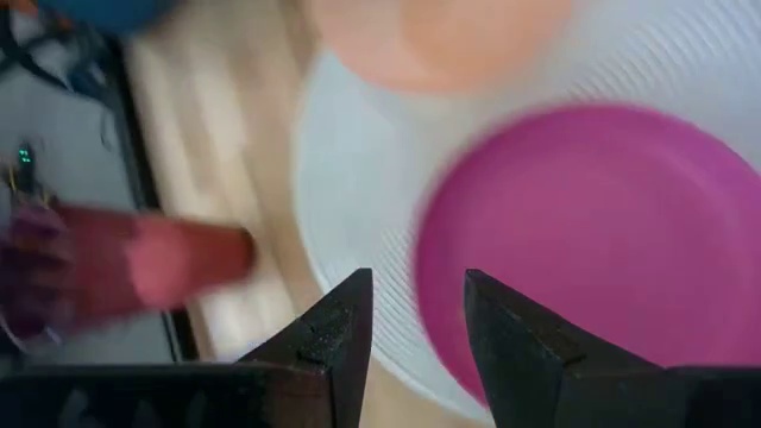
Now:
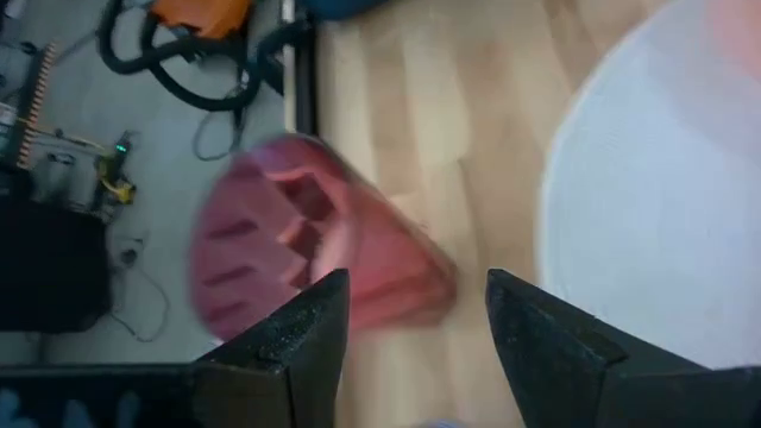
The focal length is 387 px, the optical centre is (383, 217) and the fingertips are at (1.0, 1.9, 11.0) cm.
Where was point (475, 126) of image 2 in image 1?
[248, 120]
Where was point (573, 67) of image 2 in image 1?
[300, 58]
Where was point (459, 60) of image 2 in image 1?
[229, 57]
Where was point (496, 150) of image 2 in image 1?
[264, 139]
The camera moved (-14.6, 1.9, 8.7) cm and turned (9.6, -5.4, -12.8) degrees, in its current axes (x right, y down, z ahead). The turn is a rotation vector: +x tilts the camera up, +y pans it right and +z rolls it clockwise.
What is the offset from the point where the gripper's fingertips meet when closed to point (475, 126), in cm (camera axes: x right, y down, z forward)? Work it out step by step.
Match in image 1: (248, 120)
Lens distortion: small
Without the rotation = (248, 120) rotated by (-9.6, 5.4, 12.8) degrees = (307, 166)
Parallax in x = 307 - 475 = -168 px
Pixels from centre = 307 - 383 = -76 px
Depth = (focal length * move right - pixels from centre * move ahead) / parallax = (387 * (-14.6) - (-76) * 8.7) / (-168) = (-5650.2 - (-661.2)) / (-168) = -4989 / (-168) = 29.7 cm
Right of the camera = (x - centre x) * depth / focal length = (475 - 383) * 29.7 / 387 = 7.1 cm
Down from the camera = (y - centre y) * depth / focal length = (126 - 217) * 29.7 / 387 = -7.0 cm
Offset = (right, down, depth) - fingertips = (7.1, -7.0, 29.7) - (1.0, 1.9, 11.0) = (6.1, -8.9, 18.7) cm
Between the fingers? no
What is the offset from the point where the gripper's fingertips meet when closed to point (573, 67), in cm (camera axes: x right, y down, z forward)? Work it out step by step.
Match in image 1: (300, 58)
Lens distortion: small
Without the rotation = (300, 58) rotated by (-9.6, 5.4, 12.8) degrees = (368, 121)
Parallax in x = 368 - 573 = -205 px
Pixels from centre = 368 - 383 = -15 px
Depth = (focal length * move right - pixels from centre * move ahead) / parallax = (387 * (-14.6) - (-15) * 8.7) / (-205) = (-5650.2 - (-130.5)) / (-205) = -5519.7 / (-205) = 26.9 cm
Right of the camera ~ 13.4 cm
Down from the camera ~ -10.6 cm
Offset = (right, down, depth) - fingertips = (13.4, -10.6, 26.9) - (1.0, 1.9, 11.0) = (12.4, -12.5, 15.9) cm
Between the fingers? no
